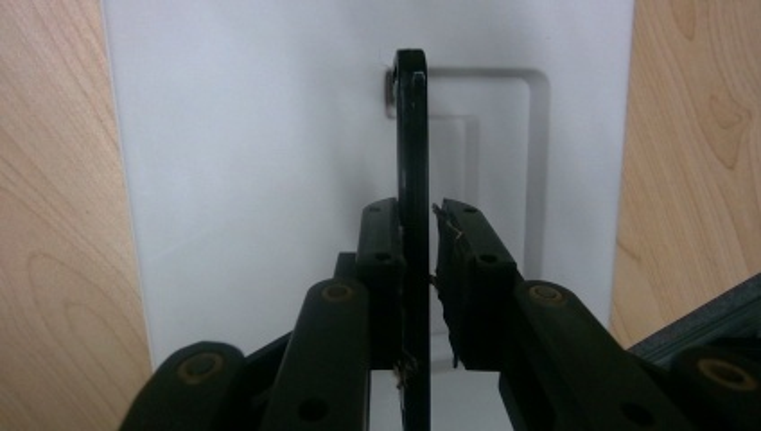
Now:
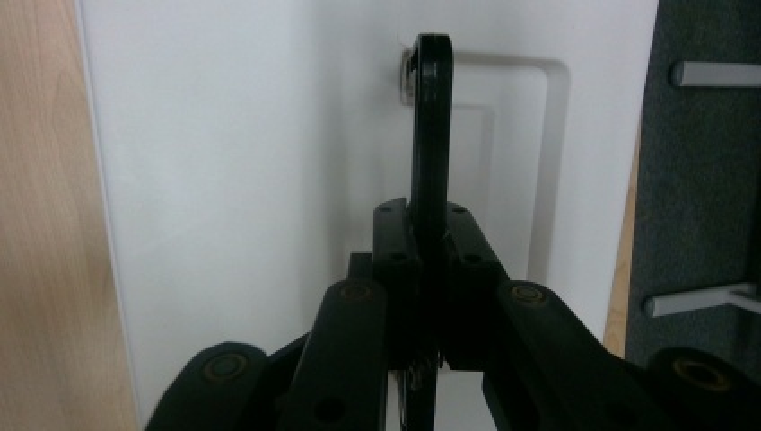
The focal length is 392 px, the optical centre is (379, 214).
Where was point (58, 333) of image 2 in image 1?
out of view
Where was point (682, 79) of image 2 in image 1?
out of view
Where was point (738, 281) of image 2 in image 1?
out of view
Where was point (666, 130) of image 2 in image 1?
out of view
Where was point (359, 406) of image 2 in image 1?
on the gripper
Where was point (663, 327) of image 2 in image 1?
out of view
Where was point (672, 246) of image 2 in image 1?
out of view
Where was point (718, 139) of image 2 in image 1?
out of view
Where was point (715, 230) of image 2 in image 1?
out of view
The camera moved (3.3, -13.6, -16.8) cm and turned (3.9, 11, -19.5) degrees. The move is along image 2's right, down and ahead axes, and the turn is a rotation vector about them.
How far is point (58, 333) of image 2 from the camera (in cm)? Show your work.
In image 1: out of view, so can't triangulate
Depth ≈ 26.7 cm
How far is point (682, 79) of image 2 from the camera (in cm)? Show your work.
In image 1: out of view, so can't triangulate
Depth ≈ 111.4 cm
